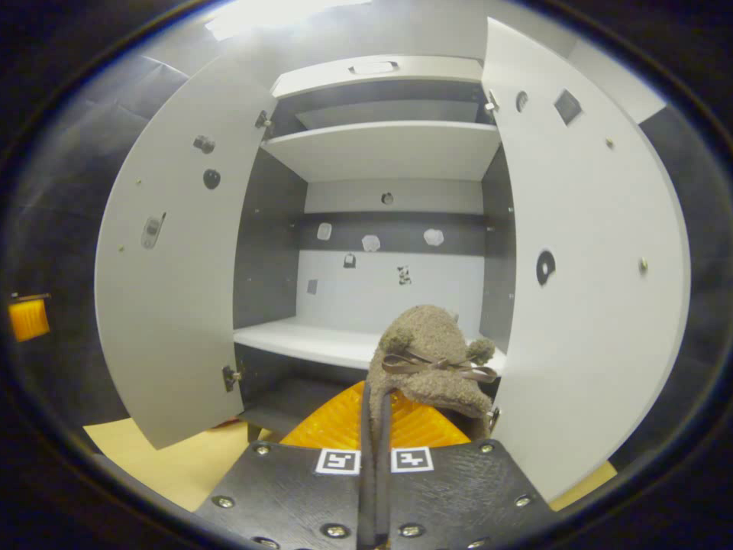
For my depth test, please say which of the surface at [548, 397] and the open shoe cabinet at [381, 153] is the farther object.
The open shoe cabinet at [381, 153]
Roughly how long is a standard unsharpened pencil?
About 19 centimetres
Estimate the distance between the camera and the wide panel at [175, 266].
About 0.27 metres
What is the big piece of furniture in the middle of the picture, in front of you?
An open cabinet
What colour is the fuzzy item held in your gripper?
Brown
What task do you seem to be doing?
Putting a fuzzy item in a cabinet
